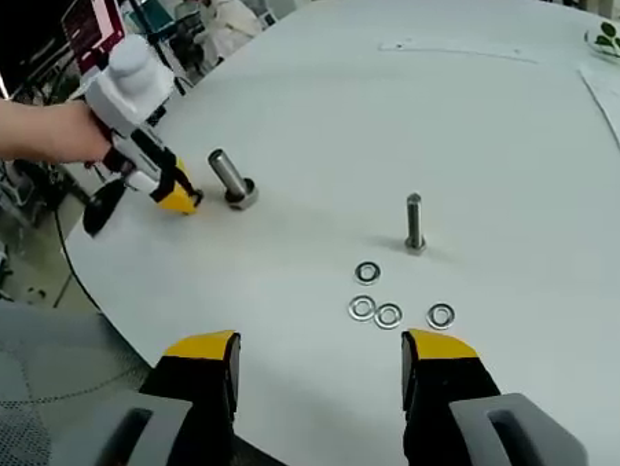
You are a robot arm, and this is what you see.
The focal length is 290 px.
The distance from the camera to pixel (476,81) is 12 inches.
The scene depth at pixel (160,84) is 8 inches.
Pixel (348,157) is at a depth of 12 inches.
Depth comparison of pixel (323,26) and pixel (408,44): the farther is pixel (323,26).
Pixel (397,41) lies at roughly 17 inches from the camera.
Seen from the camera, pixel (426,250) lies at a depth of 8 inches.
